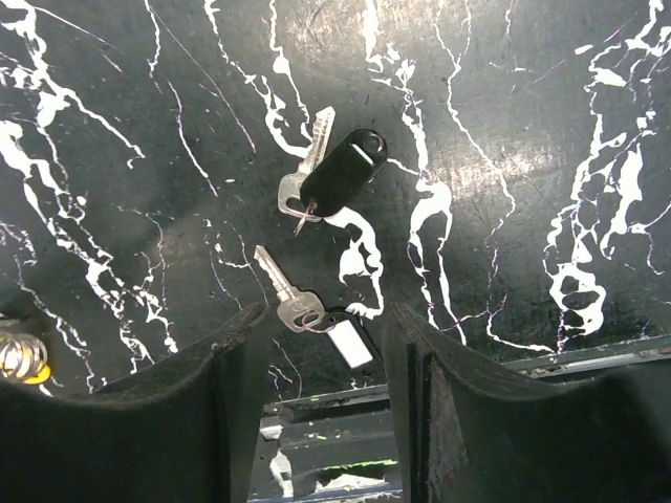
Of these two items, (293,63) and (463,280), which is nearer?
(293,63)

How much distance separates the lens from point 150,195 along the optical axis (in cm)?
20.4

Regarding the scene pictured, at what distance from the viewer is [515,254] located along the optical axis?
201mm

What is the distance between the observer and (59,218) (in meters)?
0.21

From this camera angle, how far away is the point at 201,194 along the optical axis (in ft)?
0.66

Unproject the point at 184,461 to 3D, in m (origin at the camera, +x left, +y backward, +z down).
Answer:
(0.023, -0.061, 0.031)

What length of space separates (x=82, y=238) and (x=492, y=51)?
0.713 ft

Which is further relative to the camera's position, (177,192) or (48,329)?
(48,329)

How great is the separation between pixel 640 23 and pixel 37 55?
10.02 inches

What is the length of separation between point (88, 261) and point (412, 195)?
175 millimetres

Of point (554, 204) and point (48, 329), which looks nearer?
point (554, 204)

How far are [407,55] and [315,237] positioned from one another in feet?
0.30

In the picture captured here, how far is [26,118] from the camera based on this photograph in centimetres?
19.4

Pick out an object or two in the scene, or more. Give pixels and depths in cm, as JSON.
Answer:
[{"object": "white tag", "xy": [350, 344], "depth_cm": 22.5}, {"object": "black tag", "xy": [346, 172], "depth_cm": 19.0}, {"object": "black marbled table", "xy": [545, 126], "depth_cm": 17.8}]

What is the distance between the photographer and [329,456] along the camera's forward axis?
0.27m

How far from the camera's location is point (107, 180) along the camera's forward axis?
0.20 meters

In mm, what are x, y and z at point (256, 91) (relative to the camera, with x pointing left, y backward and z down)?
(35, -182, -72)

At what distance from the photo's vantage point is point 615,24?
16.2cm
